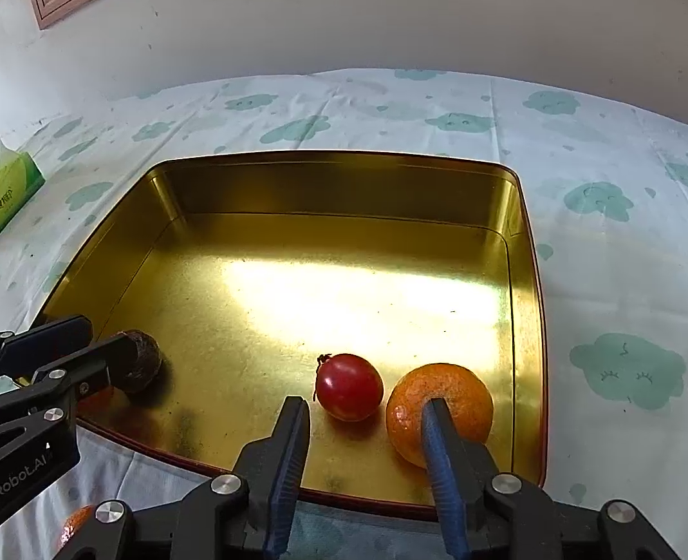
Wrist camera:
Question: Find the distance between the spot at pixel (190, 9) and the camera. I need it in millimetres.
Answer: about 538 mm

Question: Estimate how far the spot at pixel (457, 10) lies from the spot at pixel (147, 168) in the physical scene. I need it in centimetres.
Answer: about 45.3 cm

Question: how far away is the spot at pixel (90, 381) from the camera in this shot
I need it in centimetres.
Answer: about 13.0 cm

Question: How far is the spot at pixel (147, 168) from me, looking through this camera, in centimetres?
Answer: about 35.3 cm

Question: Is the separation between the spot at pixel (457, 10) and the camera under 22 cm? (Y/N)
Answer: N

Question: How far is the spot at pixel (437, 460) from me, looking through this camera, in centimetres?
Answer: about 8.7 cm

